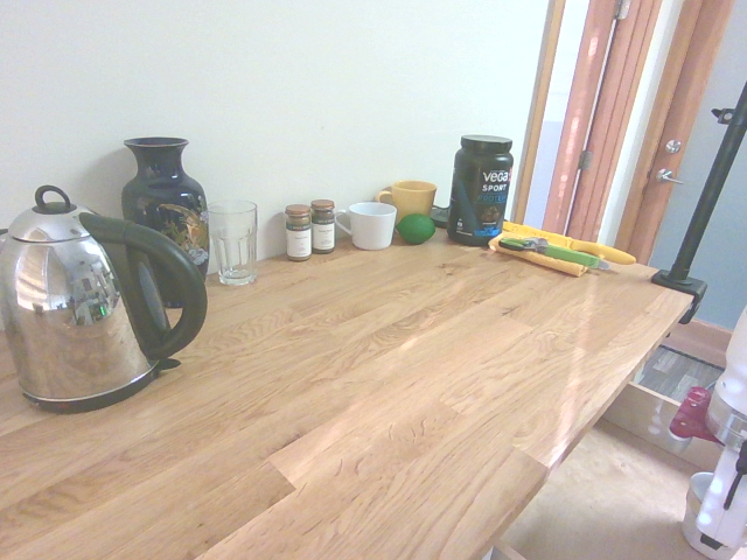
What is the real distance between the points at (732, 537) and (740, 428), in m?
0.10
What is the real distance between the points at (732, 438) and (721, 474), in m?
0.04
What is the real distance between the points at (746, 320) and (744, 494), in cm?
16.7
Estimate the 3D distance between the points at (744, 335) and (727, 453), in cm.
13.3
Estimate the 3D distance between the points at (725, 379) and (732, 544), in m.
0.16
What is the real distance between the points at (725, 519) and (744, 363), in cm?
15.5
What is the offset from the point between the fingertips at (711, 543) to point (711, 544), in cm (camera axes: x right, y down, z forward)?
-0.6, -0.4, -0.8
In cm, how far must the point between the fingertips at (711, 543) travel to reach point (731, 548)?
14.8
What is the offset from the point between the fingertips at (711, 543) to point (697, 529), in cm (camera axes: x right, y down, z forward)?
-8.7, -7.1, -9.7
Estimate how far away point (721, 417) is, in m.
0.47
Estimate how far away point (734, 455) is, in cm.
47.0
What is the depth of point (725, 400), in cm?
46.9
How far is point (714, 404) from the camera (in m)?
0.49
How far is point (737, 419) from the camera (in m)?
0.46
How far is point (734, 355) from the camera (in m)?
0.45
